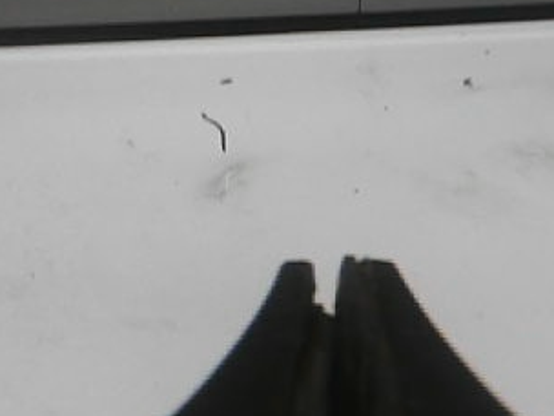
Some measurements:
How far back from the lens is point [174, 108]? Point [174, 108] sits about 517 millimetres away.
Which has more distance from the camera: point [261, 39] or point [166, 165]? Point [261, 39] sits farther back.
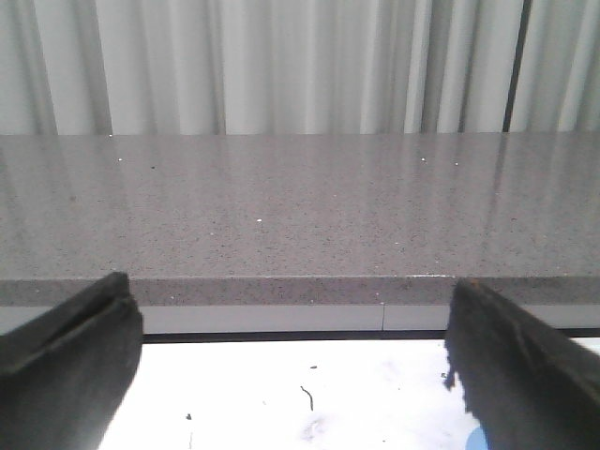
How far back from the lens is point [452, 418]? Point [452, 418] sits about 468 millimetres away.
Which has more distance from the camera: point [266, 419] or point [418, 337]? Point [418, 337] sits farther back.
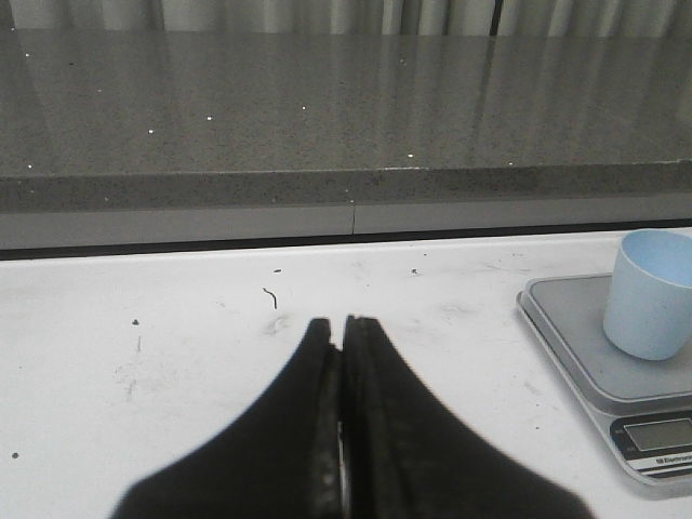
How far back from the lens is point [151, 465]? Point [151, 465] sits about 368 millimetres away.
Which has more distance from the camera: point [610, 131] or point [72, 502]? Point [610, 131] sits farther back.
